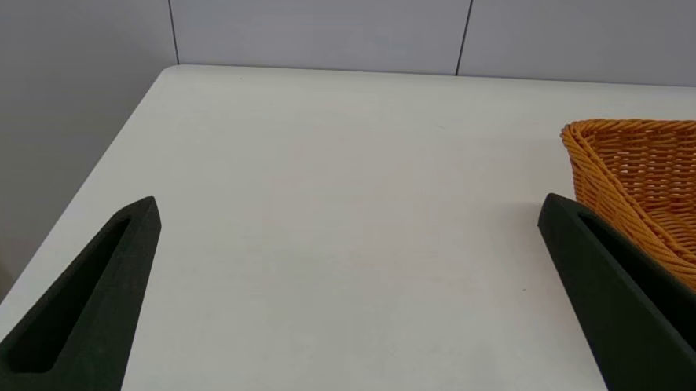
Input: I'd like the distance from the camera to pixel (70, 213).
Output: roughly 430 mm
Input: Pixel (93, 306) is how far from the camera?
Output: roughly 80 mm
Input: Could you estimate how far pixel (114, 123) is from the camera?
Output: roughly 774 mm
